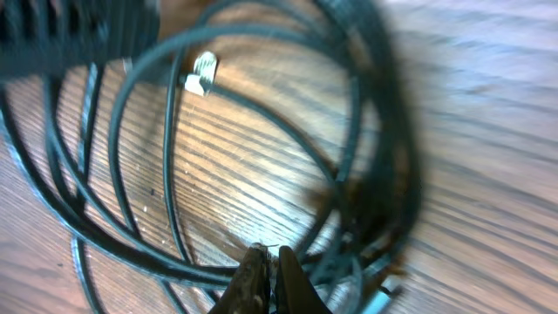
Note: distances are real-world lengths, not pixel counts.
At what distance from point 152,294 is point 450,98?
0.174 metres

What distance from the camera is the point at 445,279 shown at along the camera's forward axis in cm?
10.3

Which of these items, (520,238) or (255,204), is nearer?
(520,238)

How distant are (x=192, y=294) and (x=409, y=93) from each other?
14.0 centimetres

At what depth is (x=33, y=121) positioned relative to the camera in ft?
0.550

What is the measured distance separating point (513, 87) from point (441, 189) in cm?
3.8

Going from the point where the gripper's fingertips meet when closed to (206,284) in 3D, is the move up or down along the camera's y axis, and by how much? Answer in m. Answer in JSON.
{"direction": "down", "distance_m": 0.021}

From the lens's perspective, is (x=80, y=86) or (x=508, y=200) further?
(x=80, y=86)

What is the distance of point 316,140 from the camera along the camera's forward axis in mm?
110

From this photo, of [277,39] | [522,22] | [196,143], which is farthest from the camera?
[196,143]

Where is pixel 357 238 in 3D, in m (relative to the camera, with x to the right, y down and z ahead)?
(0.031, 0.032, 0.110)

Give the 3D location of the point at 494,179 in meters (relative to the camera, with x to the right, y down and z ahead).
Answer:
(0.072, 0.008, 0.092)

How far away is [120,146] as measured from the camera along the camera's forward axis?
0.147 m

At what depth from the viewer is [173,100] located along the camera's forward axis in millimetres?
129

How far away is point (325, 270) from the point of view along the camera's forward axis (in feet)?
0.379

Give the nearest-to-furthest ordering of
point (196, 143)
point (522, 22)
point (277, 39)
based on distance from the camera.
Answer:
point (522, 22) → point (277, 39) → point (196, 143)

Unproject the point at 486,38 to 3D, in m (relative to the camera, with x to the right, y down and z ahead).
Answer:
(0.064, -0.036, 0.086)

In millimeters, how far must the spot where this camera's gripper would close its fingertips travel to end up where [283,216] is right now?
28

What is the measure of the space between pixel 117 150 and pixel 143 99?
0.029m

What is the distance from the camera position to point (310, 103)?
0.108 metres

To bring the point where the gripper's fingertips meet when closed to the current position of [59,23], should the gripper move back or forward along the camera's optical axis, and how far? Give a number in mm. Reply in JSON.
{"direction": "back", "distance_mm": 20}

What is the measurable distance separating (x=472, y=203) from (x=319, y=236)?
5.6 centimetres

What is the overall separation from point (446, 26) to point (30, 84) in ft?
0.690

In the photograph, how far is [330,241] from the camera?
115mm

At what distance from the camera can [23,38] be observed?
72mm

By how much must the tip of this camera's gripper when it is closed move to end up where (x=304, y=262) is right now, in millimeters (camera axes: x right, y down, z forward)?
(12, 11, 25)

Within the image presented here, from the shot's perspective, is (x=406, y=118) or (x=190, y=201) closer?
(x=406, y=118)
